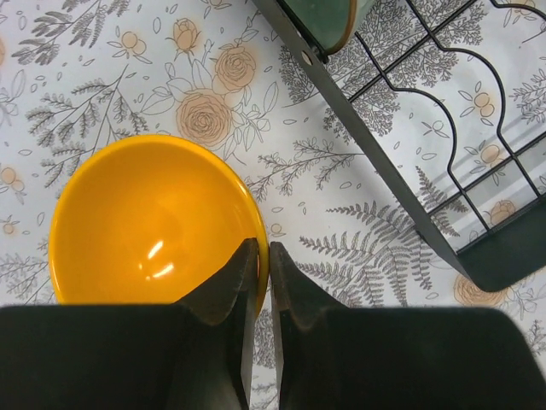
Of the yellow bowl at (146, 224) and point (343, 141), the camera is farther from point (343, 141).
From where the picture was taken, point (243, 211) is about 6 in away.
Point (66, 222) sits 6 in from the camera.
The segment joining the yellow bowl at (146, 224) and point (354, 203) has a length of 6 in.
The distance from the camera to point (345, 177) is 9 in.
